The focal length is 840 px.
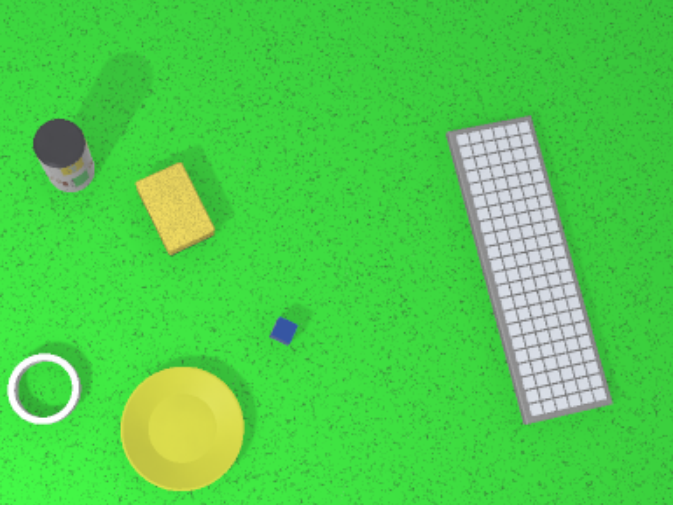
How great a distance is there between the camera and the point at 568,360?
3.982 feet

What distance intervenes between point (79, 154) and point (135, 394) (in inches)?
12.73

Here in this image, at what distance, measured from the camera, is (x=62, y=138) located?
104.3cm

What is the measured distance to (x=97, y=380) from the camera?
1.107 m

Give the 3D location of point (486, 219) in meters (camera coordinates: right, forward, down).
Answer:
(0.213, 1.238, -0.047)

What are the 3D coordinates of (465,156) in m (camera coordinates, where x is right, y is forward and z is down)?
(0.185, 1.249, -0.138)

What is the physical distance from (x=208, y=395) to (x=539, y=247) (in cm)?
51.9

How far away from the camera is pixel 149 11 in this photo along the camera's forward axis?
48.31 inches

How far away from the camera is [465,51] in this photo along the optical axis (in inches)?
51.27

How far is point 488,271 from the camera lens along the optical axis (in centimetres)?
122.3

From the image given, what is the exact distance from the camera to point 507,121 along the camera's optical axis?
127.5 cm

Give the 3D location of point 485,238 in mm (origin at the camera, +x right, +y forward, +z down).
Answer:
(210, 1229, -19)

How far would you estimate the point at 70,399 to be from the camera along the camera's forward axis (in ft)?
3.521

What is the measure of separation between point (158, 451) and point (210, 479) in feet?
0.266

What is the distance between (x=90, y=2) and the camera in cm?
121.4
